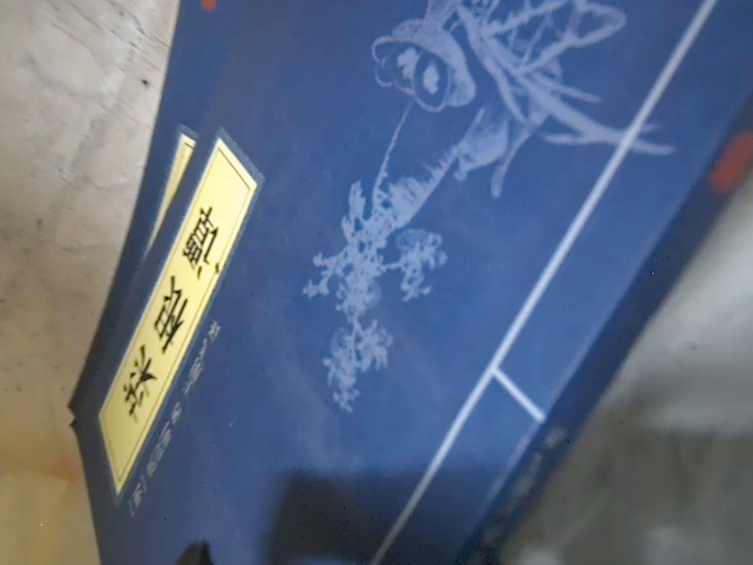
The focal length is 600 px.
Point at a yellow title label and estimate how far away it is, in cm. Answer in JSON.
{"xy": [223, 199], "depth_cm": 14.9}
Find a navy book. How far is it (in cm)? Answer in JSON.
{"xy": [548, 14], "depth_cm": 8.0}
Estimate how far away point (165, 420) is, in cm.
15.0
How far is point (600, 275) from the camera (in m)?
0.07
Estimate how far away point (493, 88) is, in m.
0.09
